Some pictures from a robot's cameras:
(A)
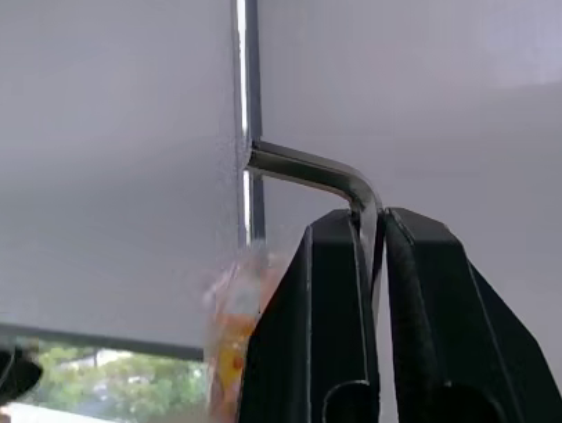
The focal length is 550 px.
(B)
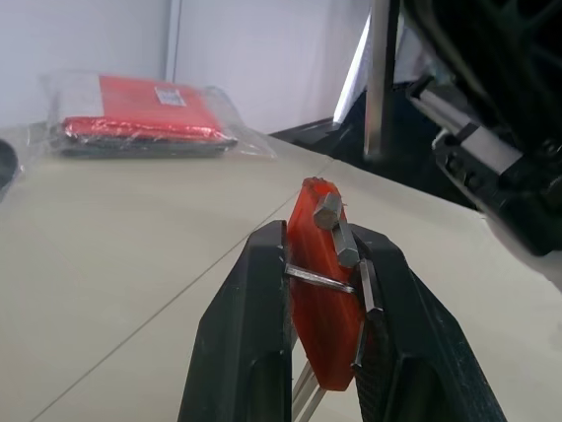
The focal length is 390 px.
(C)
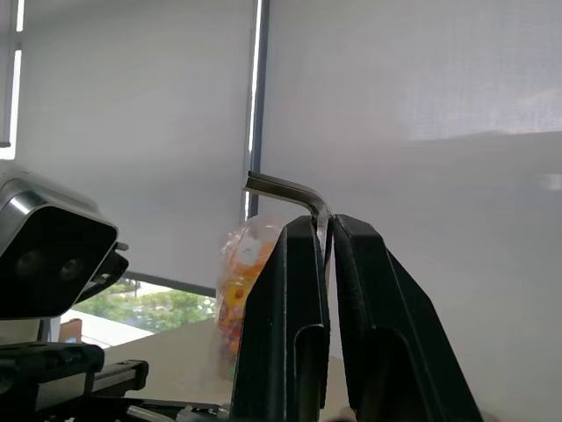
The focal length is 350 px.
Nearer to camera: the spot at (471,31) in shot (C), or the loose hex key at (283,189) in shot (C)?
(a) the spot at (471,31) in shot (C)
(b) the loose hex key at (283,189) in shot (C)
b
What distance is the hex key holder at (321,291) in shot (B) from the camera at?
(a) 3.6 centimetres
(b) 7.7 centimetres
b
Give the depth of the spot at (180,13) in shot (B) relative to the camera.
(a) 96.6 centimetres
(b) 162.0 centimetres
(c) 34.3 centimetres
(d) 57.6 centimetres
a
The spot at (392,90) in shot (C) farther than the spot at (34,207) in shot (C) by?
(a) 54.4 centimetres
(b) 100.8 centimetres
a
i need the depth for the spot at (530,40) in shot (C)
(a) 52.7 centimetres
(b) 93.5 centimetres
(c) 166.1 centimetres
a
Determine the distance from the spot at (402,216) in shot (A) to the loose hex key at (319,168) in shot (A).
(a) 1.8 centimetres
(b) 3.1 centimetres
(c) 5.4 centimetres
a
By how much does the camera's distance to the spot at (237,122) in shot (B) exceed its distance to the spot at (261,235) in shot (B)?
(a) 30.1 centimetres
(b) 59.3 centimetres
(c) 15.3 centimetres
b
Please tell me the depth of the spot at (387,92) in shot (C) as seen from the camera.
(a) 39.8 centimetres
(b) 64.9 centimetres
b
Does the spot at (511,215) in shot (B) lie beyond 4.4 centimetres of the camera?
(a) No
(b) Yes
b
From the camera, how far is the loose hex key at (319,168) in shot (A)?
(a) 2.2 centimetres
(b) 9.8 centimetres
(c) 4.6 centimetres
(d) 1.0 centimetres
b
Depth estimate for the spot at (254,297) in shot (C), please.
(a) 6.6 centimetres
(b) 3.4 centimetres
a
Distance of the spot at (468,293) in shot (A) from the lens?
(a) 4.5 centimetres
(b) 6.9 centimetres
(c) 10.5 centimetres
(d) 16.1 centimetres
b
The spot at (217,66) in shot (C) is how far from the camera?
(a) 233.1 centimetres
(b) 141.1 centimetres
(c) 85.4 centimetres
c
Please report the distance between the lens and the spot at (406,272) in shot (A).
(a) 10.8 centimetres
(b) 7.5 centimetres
b
